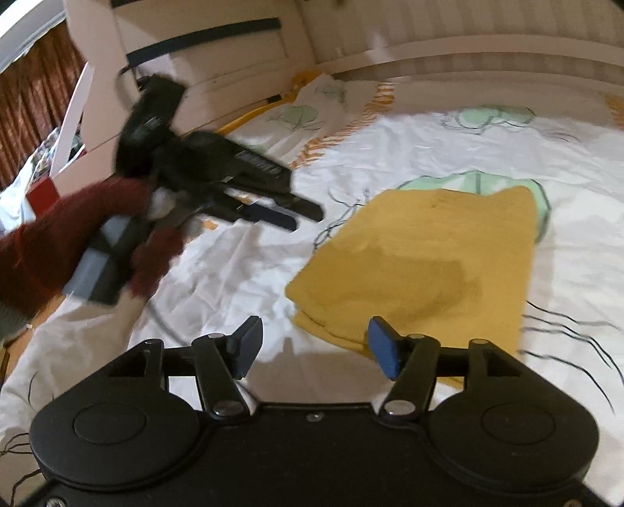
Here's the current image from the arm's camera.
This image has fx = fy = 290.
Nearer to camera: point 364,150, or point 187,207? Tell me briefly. Looks like point 187,207.
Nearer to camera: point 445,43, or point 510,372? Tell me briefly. Looks like point 510,372.
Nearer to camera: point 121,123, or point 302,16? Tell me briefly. Looks like point 121,123.
